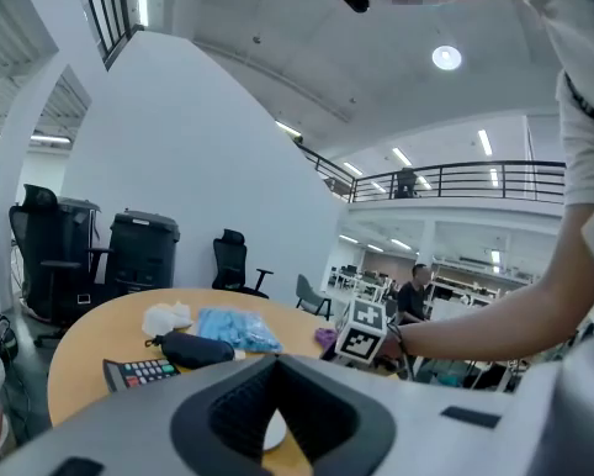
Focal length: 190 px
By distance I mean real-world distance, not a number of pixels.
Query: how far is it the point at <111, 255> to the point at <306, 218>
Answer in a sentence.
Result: The real-world distance between the point at <111, 255> and the point at <306, 218> is approximately 2.6 m.
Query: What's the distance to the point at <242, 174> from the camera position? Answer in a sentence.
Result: Measured from the camera, the point at <242, 174> is 2.3 m away.
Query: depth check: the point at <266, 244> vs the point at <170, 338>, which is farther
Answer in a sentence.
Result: Out of the point at <266, 244> and the point at <170, 338>, the one further from the camera is the point at <266, 244>.
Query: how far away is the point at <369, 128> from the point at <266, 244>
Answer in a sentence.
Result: Taking depth into account, the point at <266, 244> and the point at <369, 128> are 4.0 m apart.
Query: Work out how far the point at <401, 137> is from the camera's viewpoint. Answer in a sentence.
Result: In camera coordinates, the point at <401, 137> has a depth of 4.1 m.
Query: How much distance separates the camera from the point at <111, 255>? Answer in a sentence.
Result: In camera coordinates, the point at <111, 255> has a depth of 1.1 m.
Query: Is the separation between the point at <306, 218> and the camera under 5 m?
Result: yes
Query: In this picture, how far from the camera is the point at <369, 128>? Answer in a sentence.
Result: The distance between the lens and the point at <369, 128> is 4.3 m.
